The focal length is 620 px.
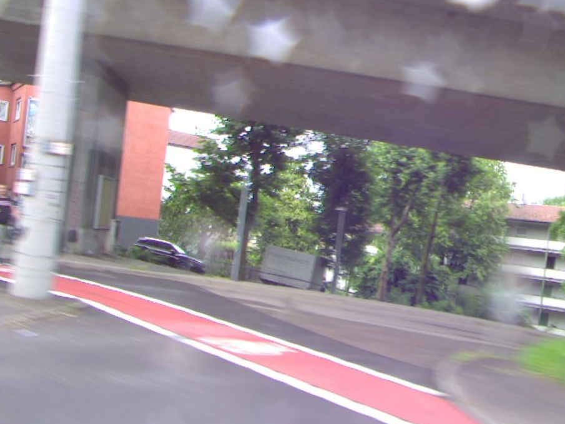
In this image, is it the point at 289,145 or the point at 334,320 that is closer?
the point at 334,320

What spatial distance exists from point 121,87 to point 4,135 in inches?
901

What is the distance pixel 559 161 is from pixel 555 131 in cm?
554

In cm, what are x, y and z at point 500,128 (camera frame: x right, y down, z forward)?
(854, -321, 2334)

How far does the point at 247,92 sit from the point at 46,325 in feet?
54.4

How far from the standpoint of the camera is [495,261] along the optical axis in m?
53.6

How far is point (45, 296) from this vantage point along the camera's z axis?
10.7m

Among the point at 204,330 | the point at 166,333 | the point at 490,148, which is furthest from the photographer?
the point at 490,148

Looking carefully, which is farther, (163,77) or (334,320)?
(163,77)

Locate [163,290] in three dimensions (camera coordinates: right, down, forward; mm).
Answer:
(-2756, 1807, 15415)

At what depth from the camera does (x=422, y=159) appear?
134 ft

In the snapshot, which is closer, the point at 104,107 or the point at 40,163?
the point at 40,163

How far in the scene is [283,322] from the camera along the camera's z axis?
512 inches

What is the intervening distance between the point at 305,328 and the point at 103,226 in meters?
14.3

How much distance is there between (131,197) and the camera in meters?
44.3

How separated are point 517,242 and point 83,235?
148 ft

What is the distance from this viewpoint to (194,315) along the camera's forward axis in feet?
39.9

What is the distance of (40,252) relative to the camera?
10.6 m

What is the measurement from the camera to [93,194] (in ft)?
78.6

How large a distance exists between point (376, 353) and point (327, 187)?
25.8 meters

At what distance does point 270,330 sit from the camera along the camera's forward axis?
1162 centimetres

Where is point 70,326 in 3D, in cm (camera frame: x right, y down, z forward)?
(-285, 154, 912)

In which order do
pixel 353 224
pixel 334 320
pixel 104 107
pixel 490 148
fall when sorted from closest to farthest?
pixel 334 320 < pixel 104 107 < pixel 490 148 < pixel 353 224
